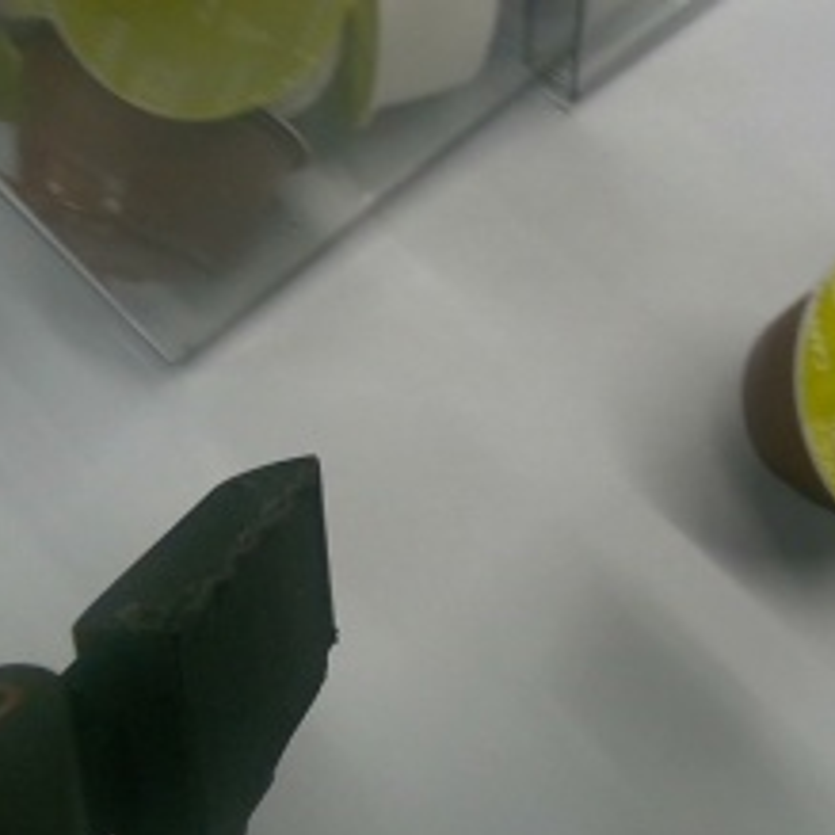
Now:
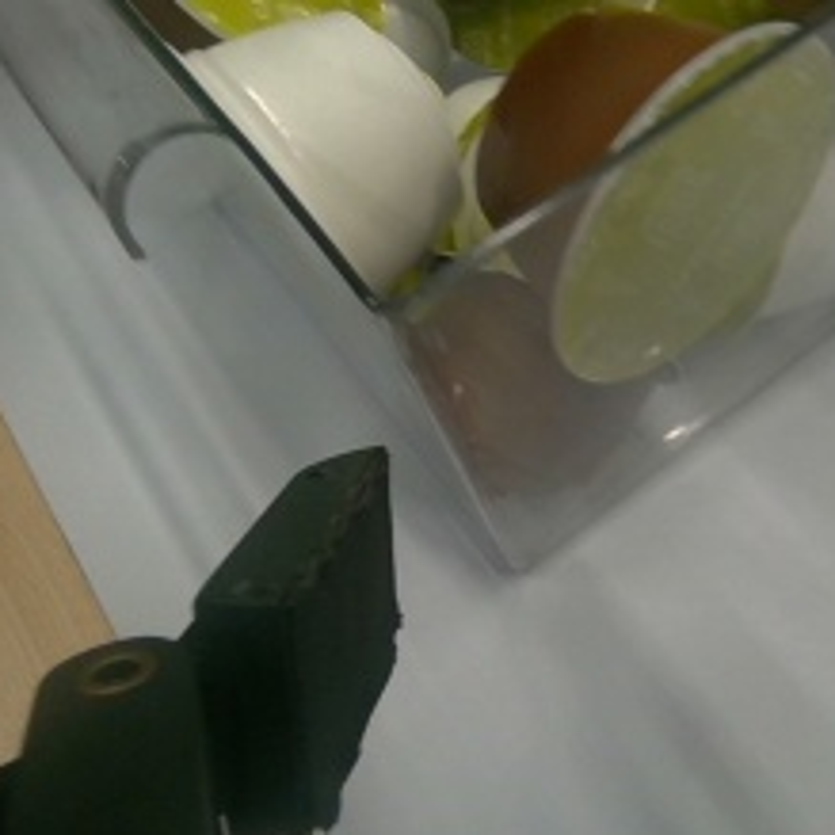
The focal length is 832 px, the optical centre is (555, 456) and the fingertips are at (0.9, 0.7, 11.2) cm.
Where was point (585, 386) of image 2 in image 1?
[159, 123]
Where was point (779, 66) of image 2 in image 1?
out of view
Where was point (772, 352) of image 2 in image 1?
[427, 137]
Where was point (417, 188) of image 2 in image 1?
out of view
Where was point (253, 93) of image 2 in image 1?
out of view
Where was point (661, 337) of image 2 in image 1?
[232, 66]
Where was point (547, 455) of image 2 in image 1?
[177, 232]
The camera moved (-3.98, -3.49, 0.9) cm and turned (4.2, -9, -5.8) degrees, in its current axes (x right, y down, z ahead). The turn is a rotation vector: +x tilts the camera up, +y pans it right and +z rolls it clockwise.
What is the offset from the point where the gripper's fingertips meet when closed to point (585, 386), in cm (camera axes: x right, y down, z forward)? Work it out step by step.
Same point in image 1: (159, 123)
Lens distortion: small
Corrected for the turn = (159, 123) rotated by (-4.2, 9, 5.8) degrees = (346, 179)
Disparity in x = 346 - 585 = -239 px
Pixels from centre = 346 - 555 = -209 px
Depth = (focal length * move right - pixels from centre * move ahead) / disparity = (832 * (-3.98) - (-209) * 0.9) / (-239) = (-3311.36 - (-188.1)) / (-239) = -3123.26 / (-239) = 13.1 cm
Right of the camera = (x - centre x) * depth / focal length = (585 - 555) * 13.1 / 832 = 0.5 cm
Down from the camera = (y - centre y) * depth / focal length = (386 - 456) * 13.1 / 832 = -1.1 cm
Offset = (right, down, depth) - fingertips = (0.5, -1.1, 13.1) - (0.9, 0.7, 11.2) = (-0.4, -1.8, 1.9) cm
Is that point where the fingertips would close? no
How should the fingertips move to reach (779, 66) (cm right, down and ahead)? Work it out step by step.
Same point in image 1: out of view, so can't triangulate
Depth by eye: about 9.4 cm
Right of the camera = (x - centre x) * depth / focal length = (779 - 555) * 9.4 / 832 = 2.5 cm
Down from the camera = (y - centre y) * depth / focal length = (66 - 456) * 9.4 / 832 = -4.4 cm
Offset = (right, down, depth) - fingertips = (2.5, -4.4, 9.4) - (0.9, 0.7, 11.2) = (1.6, -5.1, -1.8) cm
Is that point where the fingertips would close? no
